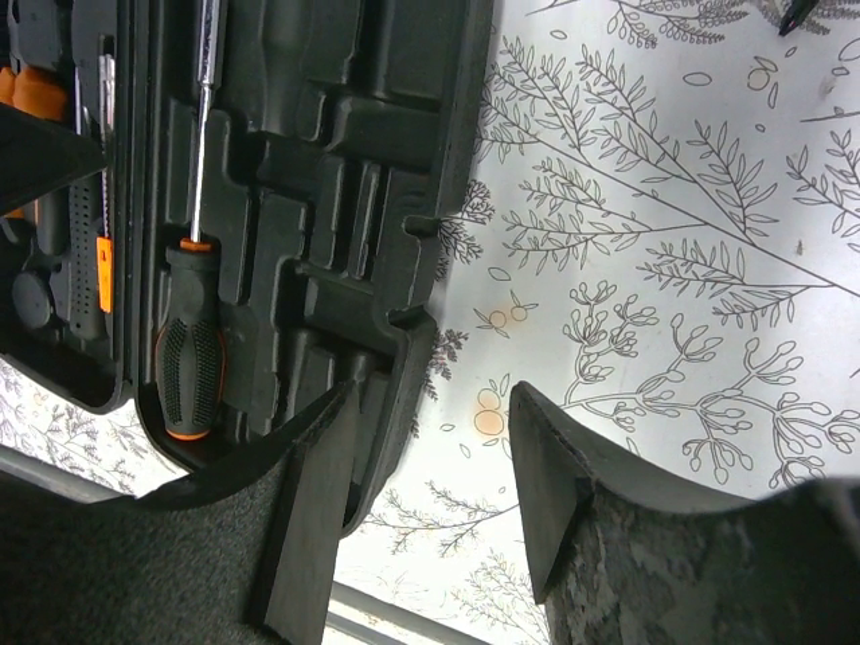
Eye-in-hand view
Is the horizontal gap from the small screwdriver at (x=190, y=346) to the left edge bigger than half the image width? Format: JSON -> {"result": "no"}
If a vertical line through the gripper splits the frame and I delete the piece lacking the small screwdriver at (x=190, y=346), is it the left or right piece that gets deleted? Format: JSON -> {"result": "right"}
